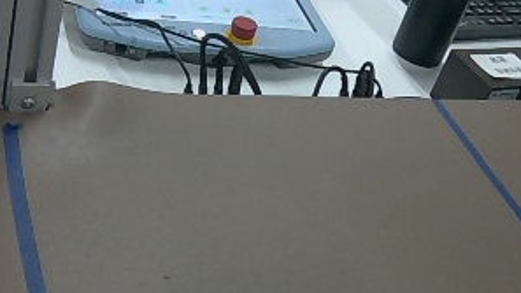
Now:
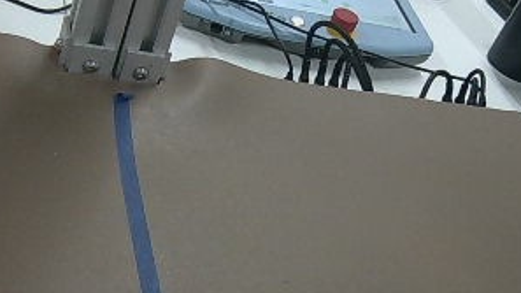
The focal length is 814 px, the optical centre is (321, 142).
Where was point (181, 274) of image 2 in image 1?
[67, 281]
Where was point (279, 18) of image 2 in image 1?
[180, 32]
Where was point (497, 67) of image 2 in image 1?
[402, 55]
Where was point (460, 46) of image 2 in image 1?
[364, 39]
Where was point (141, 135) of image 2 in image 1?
[29, 160]
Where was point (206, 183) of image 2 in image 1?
[92, 196]
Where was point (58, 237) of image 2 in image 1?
out of view
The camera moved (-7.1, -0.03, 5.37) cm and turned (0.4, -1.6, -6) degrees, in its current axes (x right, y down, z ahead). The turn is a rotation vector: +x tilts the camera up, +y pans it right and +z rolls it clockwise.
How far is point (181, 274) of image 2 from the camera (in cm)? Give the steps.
Same point in image 1: (67, 281)
Lens distortion: small
Without the rotation = (67, 281) rotated by (-0.4, 1.6, 6) degrees = (78, 260)
Parallax in x = 78 - 181 = -103 px
Pixels from centre = 78 - 321 = -243 px
Depth = (focal length × move right - pixels from centre × move ahead) / parallax = (814 × (-7.1) - (-243) × 5.37) / (-103) = (-5779.4 - (-1304.91)) / (-103) = -4474.49 / (-103) = 43.4 cm
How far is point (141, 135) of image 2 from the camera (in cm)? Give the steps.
Same point in image 1: (29, 160)
Lens distortion: small
Without the rotation = (29, 160) rotated by (-0.4, 1.6, 6) degrees = (54, 136)
Parallax in x = 54 - 141 = -87 px
Pixels from centre = 54 - 321 = -267 px
Depth = (focal length × move right - pixels from centre × move ahead) / parallax = (814 × (-7.1) - (-267) × 5.37) / (-87) = (-5779.4 - (-1433.79)) / (-87) = -4345.61 / (-87) = 49.9 cm
